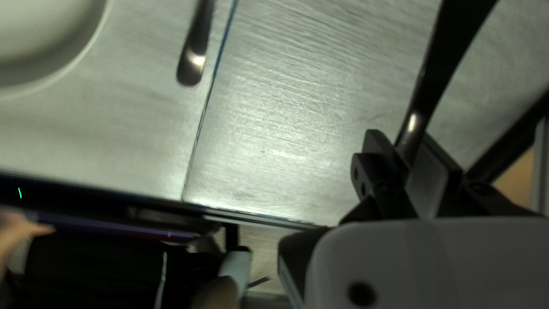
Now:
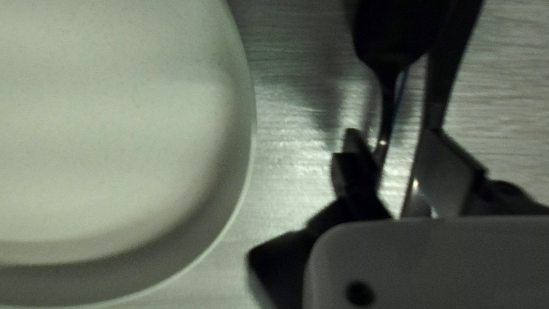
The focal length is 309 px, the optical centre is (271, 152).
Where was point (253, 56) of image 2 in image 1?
out of view
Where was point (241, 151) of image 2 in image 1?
out of view
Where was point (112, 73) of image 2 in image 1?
out of view
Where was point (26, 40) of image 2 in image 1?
out of view
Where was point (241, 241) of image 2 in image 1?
[103, 78]
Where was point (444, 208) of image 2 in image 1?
on the gripper
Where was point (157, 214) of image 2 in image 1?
[30, 30]
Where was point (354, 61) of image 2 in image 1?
out of view
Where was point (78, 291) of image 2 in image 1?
out of view
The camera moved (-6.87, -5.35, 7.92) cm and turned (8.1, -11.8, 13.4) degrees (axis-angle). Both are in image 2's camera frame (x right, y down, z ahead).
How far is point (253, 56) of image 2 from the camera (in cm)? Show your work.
Match in image 1: out of view, so can't triangulate
Depth: about 14.3 cm
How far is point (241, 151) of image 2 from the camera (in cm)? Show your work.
Match in image 1: out of view, so can't triangulate
Depth: about 14.9 cm
